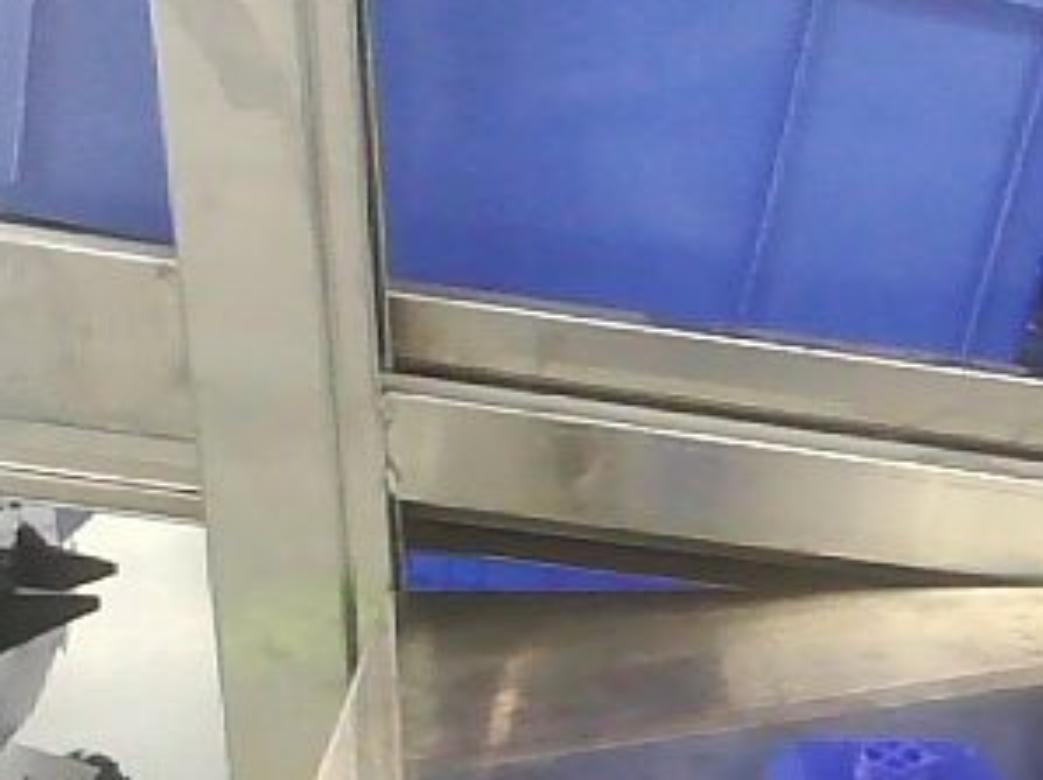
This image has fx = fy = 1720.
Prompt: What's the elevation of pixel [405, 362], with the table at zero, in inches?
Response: 2.9in

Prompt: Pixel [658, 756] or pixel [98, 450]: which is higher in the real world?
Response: pixel [98, 450]

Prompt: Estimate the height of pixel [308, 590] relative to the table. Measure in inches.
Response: 0.0in

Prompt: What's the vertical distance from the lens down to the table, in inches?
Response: 8.7in

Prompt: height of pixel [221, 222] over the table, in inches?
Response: 5.2in

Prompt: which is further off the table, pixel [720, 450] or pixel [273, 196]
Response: pixel [273, 196]

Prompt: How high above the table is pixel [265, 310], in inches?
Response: 4.1in

